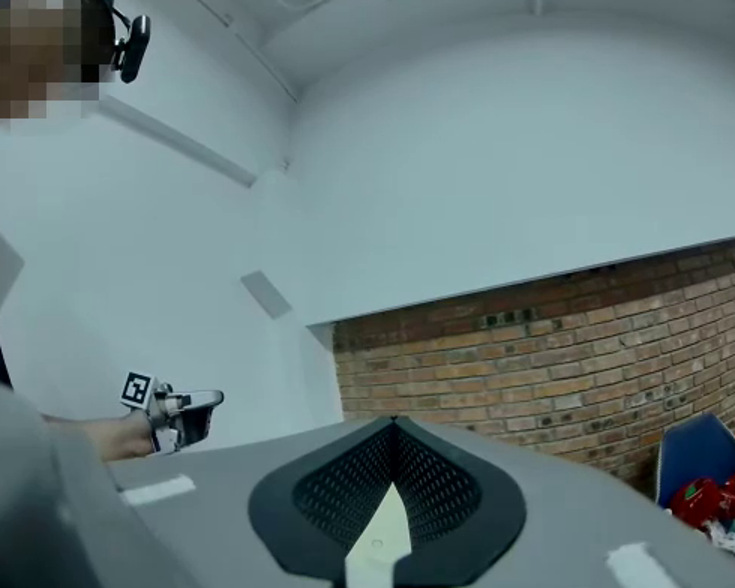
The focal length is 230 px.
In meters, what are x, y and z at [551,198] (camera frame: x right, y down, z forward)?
(0.588, -0.328, 0.575)

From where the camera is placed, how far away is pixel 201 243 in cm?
80.4

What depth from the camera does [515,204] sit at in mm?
633

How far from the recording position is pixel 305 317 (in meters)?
0.991

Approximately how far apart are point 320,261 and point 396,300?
1.304 feet

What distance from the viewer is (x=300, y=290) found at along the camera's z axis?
1.009 metres

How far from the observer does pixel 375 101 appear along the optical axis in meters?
0.983

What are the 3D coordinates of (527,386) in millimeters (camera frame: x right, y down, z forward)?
(571, 331, 655)

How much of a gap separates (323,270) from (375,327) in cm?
33.5

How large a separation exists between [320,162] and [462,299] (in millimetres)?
955

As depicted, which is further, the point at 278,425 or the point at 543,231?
the point at 278,425

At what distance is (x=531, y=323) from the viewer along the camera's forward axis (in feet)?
2.243

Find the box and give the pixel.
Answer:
(378, 543)

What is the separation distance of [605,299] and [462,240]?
582mm

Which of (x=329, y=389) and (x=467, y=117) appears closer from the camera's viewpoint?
(x=467, y=117)

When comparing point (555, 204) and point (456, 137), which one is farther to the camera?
point (456, 137)

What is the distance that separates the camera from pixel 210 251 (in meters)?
0.831

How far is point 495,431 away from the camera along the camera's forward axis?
2.229 ft
